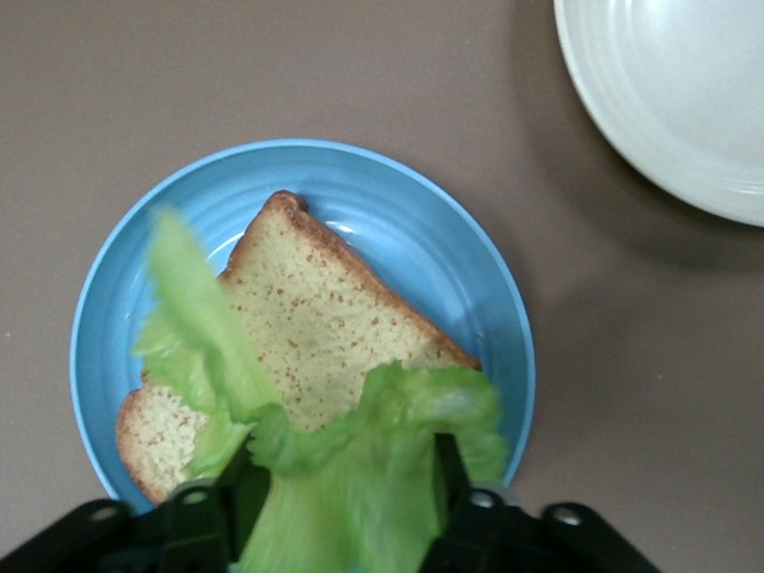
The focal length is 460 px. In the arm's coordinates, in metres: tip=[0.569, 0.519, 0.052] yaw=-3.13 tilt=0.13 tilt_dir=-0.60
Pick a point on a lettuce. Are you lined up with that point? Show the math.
Lettuce: at (351, 500)
Spot straight below the gripper: (354, 456)
Error right in the picture: about 0.003 m
Error up in the picture: about -0.005 m
Picture right, in the arm's axes = (cos(yaw), sin(yaw)) = (cos(-3.13), sin(-3.13)) = (-1.000, -0.012)
Picture up, in the arm's axes = (-sin(yaw), cos(yaw)) = (0.012, -1.000)
Move = error right * picture right + error up * picture up = 0.003 * (-1.000, -0.012) + (-0.005) * (0.012, -1.000) = (-0.003, 0.005) m
Goal = tip + move = (0.569, 0.519) + (-0.003, 0.005) = (0.566, 0.524) m
Distance to move = sqrt((-0.003)^2 + 0.005^2) = 0.006 m
Lined up (within 0.02 m)? 0.006 < 0.02, so yes
